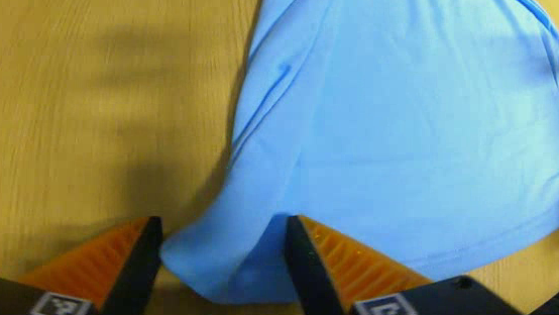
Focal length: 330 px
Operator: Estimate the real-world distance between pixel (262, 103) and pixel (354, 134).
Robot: 5.1 cm.
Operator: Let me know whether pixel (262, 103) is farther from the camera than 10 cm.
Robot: Yes.
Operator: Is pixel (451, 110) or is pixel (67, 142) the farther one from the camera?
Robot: Pixel (451, 110).
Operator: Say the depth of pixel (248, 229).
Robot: 13.9 cm.
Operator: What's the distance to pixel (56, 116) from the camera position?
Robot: 14.8 cm.
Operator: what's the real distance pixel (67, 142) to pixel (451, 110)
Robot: 22.1 cm.
